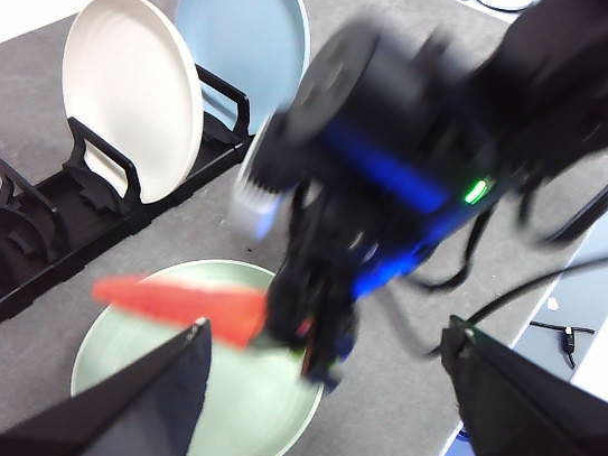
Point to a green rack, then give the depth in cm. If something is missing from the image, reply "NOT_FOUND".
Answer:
NOT_FOUND
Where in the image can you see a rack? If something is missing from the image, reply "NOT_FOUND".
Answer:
(x=30, y=242)
